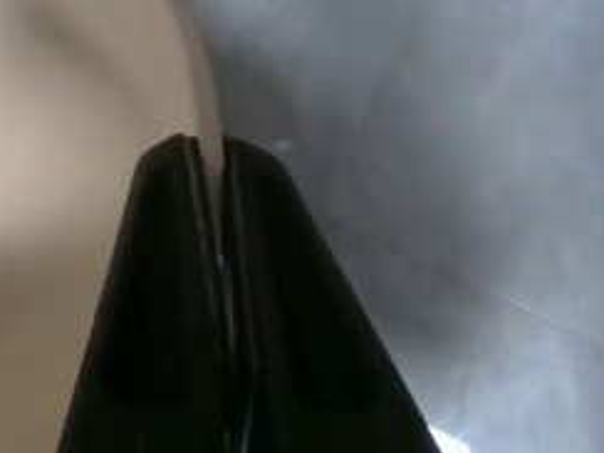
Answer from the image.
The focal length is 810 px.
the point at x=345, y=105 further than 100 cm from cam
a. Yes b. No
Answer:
b.
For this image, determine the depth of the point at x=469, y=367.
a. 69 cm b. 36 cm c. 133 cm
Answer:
a.
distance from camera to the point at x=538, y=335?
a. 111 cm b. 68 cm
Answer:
b.
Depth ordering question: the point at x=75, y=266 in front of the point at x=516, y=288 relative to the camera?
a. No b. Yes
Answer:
b.
